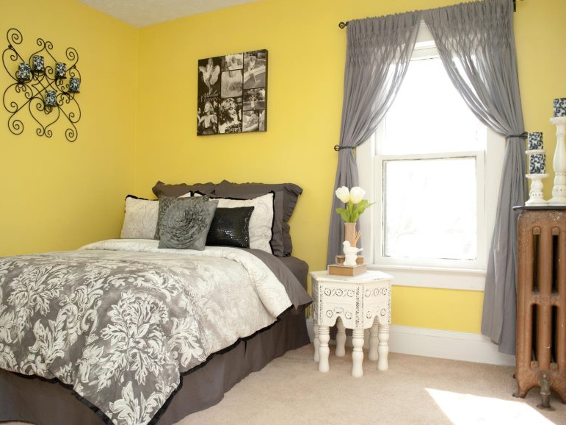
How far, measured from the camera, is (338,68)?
3665 millimetres

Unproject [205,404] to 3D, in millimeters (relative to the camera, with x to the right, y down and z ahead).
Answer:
(-385, 947, 2349)

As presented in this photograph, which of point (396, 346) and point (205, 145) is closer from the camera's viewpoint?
point (396, 346)

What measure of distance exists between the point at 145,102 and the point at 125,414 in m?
3.41

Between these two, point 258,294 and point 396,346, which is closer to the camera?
point 258,294

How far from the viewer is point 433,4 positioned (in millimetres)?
3349

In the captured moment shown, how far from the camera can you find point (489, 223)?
10.5 ft

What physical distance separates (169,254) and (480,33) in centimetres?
250

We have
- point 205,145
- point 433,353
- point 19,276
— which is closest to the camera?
point 19,276

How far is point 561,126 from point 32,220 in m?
3.64

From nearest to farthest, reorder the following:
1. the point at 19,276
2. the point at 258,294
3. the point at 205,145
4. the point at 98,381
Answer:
the point at 98,381 → the point at 19,276 → the point at 258,294 → the point at 205,145

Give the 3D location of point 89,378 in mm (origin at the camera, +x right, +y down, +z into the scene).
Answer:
(-706, 606, 1736)

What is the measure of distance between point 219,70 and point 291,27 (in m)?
0.72

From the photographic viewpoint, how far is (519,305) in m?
2.60

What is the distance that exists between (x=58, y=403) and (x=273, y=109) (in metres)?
2.66

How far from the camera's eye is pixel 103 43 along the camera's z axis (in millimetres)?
4195

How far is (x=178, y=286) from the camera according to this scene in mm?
2114

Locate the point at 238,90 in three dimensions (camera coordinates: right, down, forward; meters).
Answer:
(-0.37, -1.03, 4.01)

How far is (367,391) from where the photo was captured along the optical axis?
262cm

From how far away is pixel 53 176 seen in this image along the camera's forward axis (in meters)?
3.74

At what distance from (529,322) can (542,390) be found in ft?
1.12

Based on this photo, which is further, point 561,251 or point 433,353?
point 433,353

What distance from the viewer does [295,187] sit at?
3722 millimetres
